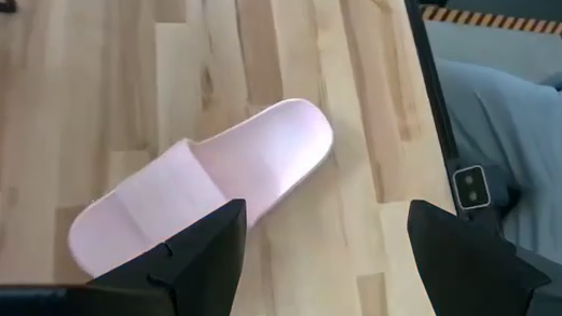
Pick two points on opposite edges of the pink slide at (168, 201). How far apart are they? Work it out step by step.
Physical size ≈ 24.7 cm
Edges: (69, 241), (332, 137)
Size in the image = √((332 − 69)² + (241 − 137)²) = 283 px
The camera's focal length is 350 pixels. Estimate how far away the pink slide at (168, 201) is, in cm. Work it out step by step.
Depth = focal length × physical size ÷ size in the image = 350 × 24.7 ÷ 283 = 30.5 cm
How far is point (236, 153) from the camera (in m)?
0.316
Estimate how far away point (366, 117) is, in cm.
40.6
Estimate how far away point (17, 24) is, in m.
0.342
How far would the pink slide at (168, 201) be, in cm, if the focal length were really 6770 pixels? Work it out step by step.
Depth = focal length × physical size ÷ size in the image = 6770 × 24.7 ÷ 283 = 590.9 cm
